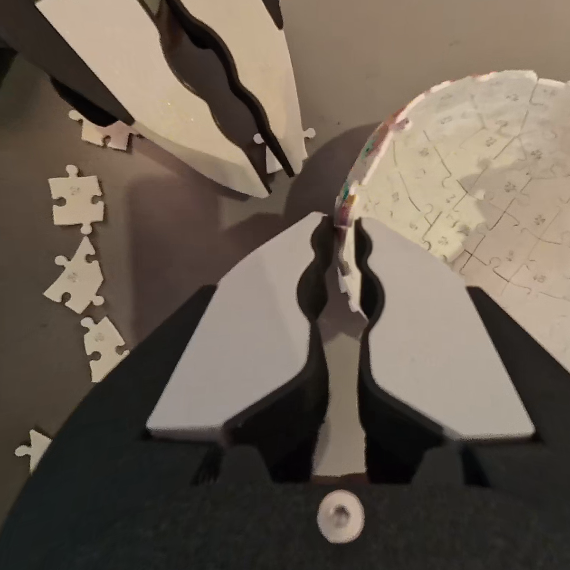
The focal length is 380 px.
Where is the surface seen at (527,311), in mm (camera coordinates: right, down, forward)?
(124, 12, 179)

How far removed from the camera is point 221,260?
0.23m

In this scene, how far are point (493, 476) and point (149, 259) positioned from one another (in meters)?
0.21

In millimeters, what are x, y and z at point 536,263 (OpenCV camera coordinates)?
(130, -12, 178)

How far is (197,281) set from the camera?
23.4 centimetres

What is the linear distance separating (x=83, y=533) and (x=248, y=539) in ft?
0.07

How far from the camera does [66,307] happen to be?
0.805 feet

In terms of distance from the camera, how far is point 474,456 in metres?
0.06

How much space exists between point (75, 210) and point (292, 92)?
15.3cm

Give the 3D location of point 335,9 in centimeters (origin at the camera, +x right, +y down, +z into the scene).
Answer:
(3.1, -16.6, 21.1)

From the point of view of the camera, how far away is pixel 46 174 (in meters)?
0.24

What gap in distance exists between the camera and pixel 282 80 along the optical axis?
14.5 cm

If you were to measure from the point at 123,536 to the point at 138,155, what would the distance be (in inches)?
8.63

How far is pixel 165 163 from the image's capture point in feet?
0.76

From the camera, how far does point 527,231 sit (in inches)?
7.08

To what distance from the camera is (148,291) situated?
238mm
